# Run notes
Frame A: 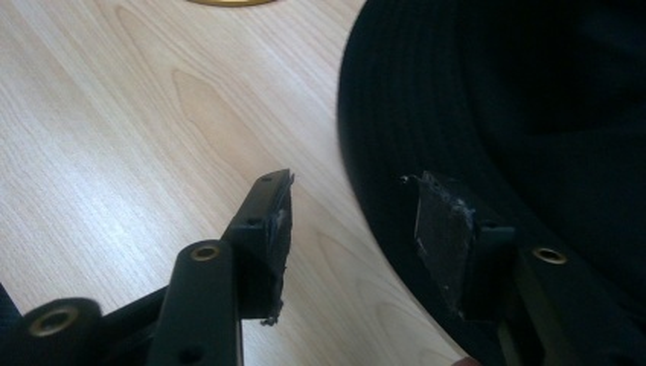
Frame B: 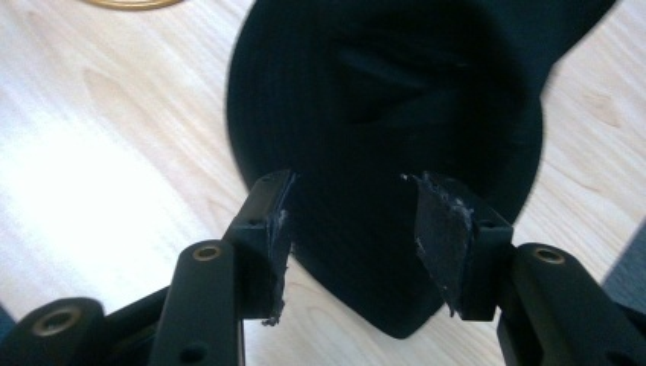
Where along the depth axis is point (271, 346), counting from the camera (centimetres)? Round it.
about 21 centimetres
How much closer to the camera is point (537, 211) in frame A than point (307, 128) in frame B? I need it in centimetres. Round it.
6 centimetres
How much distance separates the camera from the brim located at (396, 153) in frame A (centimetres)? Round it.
about 18 centimetres
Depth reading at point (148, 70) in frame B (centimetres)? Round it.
about 24 centimetres
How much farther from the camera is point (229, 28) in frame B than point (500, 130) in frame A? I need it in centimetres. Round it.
8 centimetres
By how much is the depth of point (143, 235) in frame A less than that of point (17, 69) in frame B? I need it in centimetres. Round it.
6 centimetres
